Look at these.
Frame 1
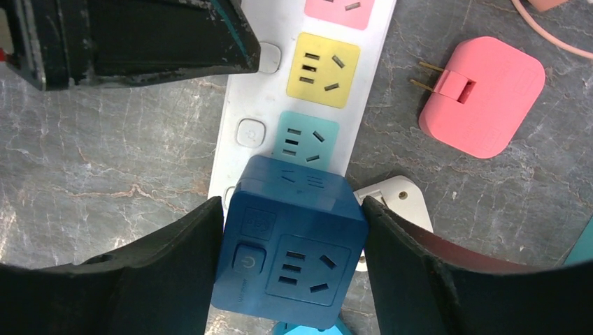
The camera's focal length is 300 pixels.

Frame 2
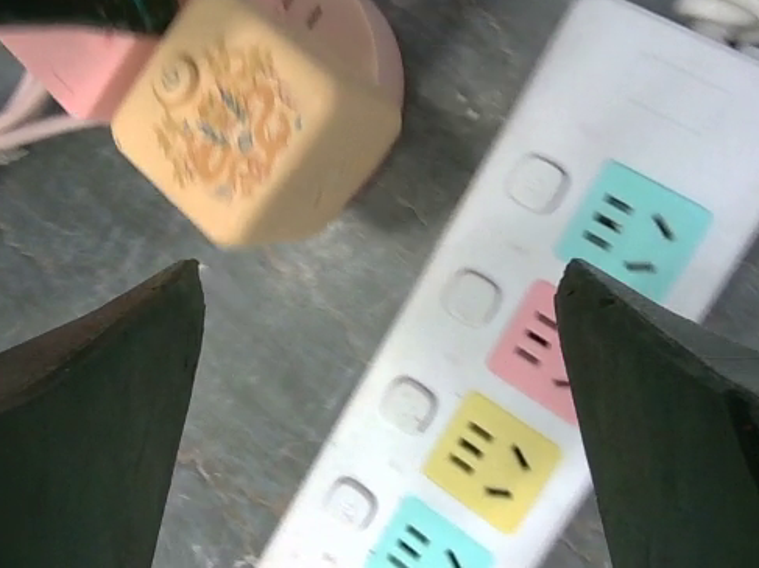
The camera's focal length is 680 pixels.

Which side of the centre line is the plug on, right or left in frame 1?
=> right
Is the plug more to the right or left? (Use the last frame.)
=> left
